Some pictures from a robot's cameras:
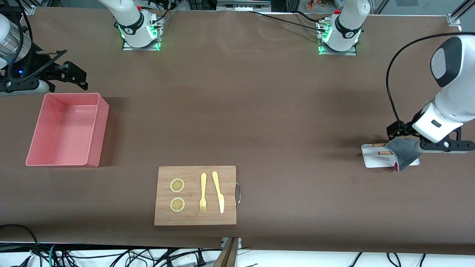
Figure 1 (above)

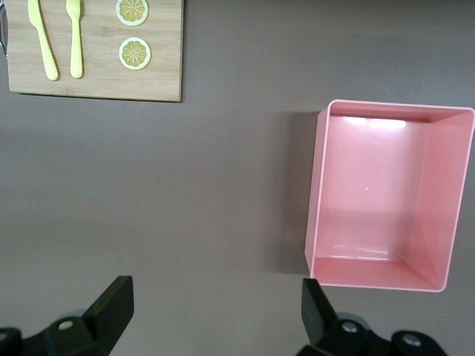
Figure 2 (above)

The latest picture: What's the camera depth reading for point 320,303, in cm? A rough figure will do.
12 centimeters

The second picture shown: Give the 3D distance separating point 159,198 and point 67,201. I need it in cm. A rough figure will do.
20 centimeters

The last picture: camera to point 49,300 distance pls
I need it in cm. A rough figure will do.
64 centimeters

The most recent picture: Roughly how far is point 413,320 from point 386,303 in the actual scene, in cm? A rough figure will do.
7 centimeters

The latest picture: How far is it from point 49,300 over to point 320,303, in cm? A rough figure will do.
72 centimeters

